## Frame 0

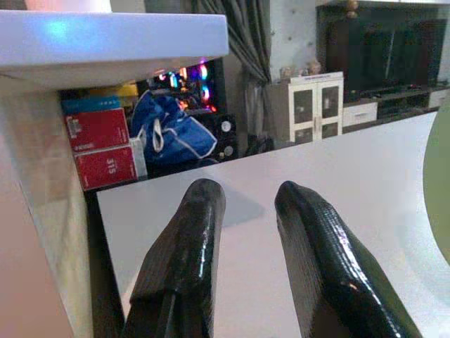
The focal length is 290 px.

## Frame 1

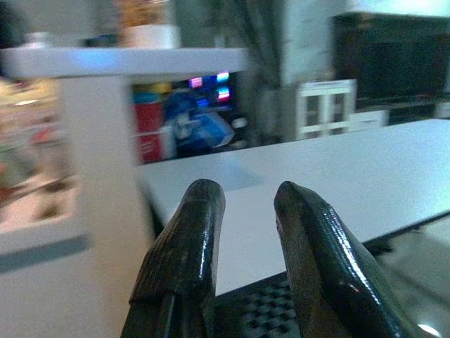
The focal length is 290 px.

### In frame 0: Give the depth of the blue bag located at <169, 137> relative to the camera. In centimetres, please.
89.8

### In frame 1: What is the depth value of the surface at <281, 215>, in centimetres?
8.6

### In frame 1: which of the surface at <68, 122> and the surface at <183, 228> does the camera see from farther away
surface at <68, 122>

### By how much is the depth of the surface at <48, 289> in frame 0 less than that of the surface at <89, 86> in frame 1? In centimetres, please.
15.6

